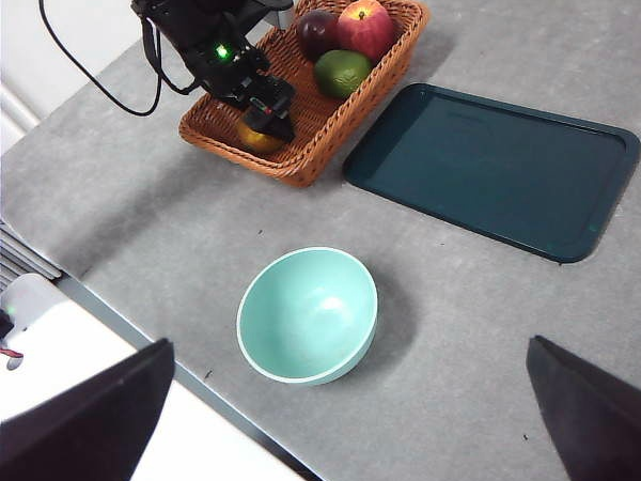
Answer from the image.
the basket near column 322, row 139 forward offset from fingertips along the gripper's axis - 388 millimetres
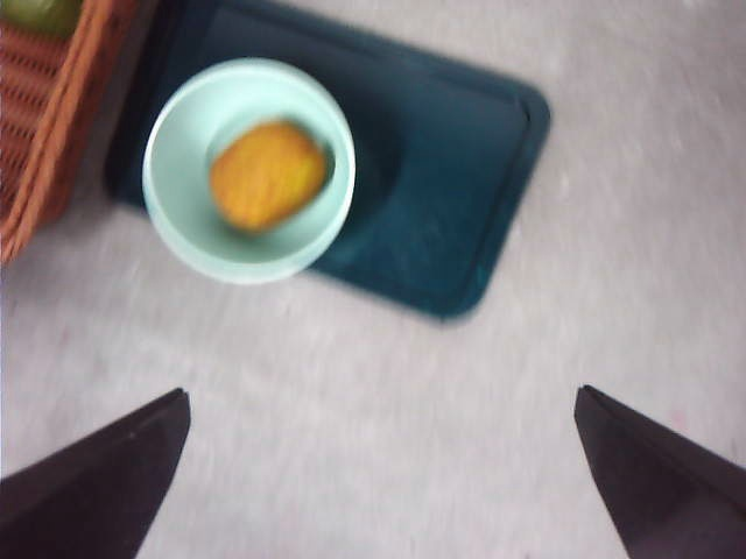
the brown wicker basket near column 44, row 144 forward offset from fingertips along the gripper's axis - 205 millimetres
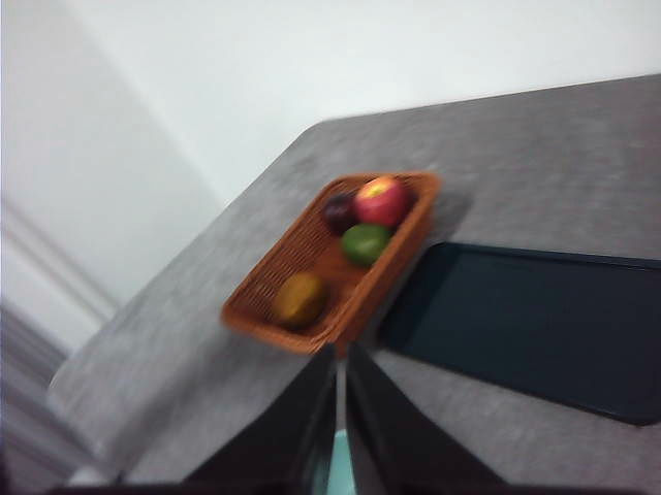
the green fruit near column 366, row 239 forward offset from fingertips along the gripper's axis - 421 millimetres
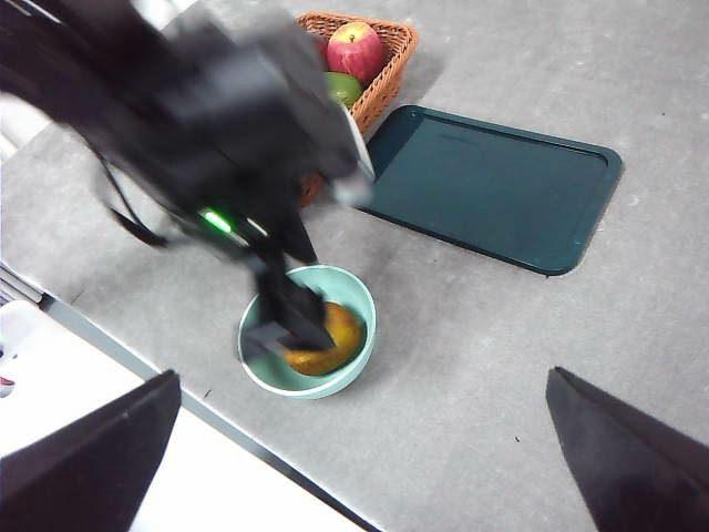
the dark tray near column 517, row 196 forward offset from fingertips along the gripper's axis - 393 millimetres
